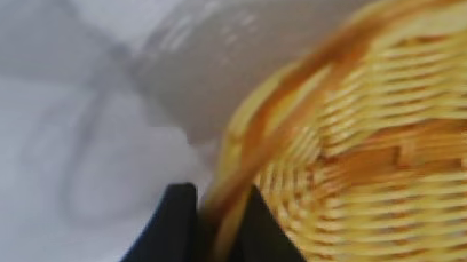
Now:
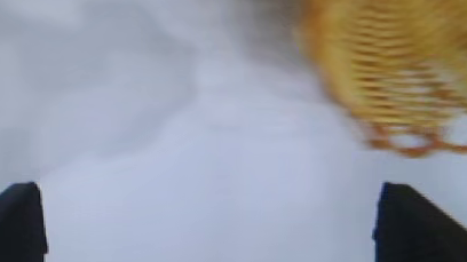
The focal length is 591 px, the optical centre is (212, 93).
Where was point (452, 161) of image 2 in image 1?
out of view
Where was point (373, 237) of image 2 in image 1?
on the gripper
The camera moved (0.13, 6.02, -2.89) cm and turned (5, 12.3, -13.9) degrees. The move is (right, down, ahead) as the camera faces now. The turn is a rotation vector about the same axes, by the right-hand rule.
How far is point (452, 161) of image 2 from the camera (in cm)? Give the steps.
Same point in image 1: out of view, so can't triangulate
Depth by eye ≈ 28.7 cm
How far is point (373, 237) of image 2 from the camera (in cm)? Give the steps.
Same point in image 1: it moves with the camera, so can't triangulate
Depth by eye ≈ 11.5 cm
